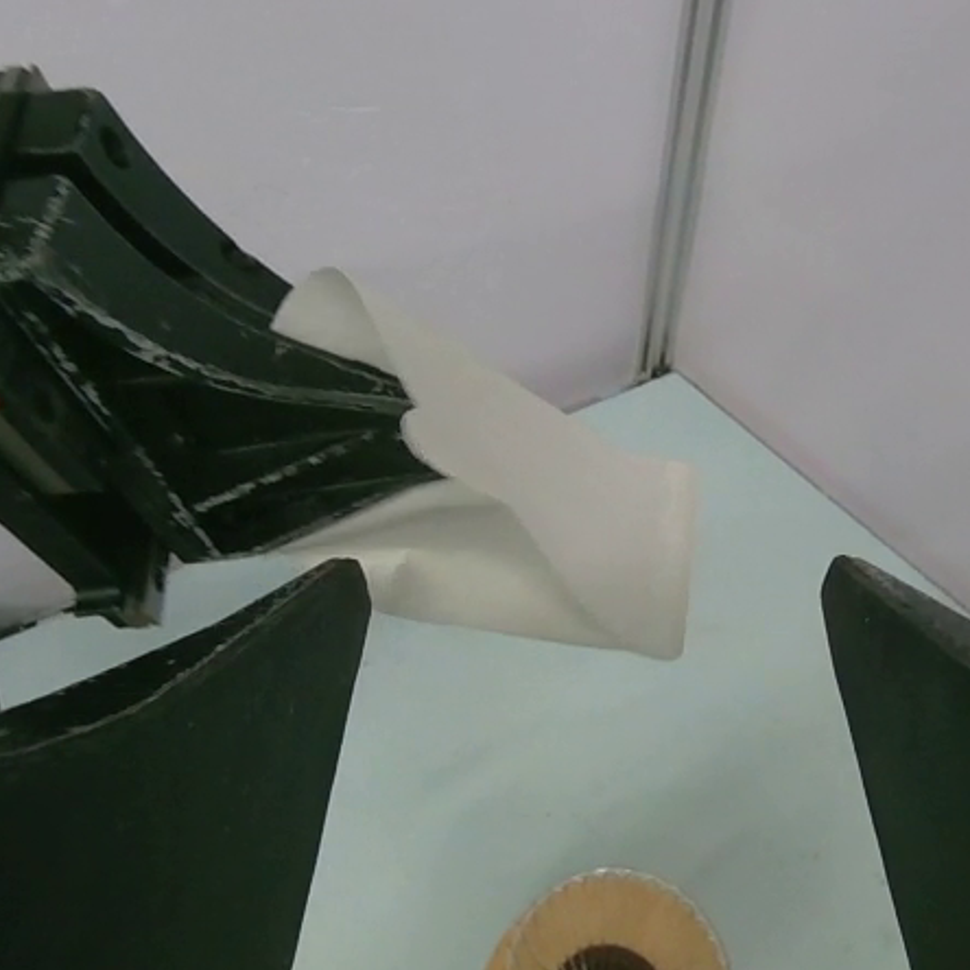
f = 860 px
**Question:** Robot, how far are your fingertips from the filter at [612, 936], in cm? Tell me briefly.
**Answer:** It's 32.9 cm.

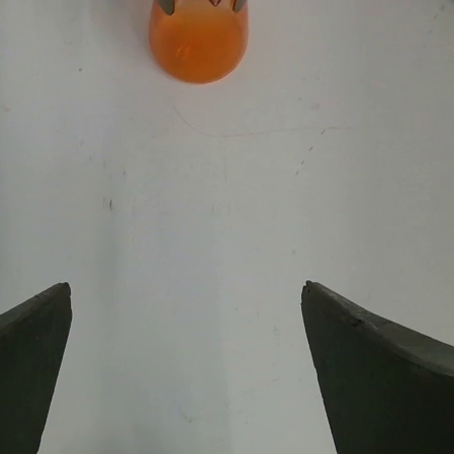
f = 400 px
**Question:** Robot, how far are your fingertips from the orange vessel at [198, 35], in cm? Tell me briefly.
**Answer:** It's 24.4 cm.

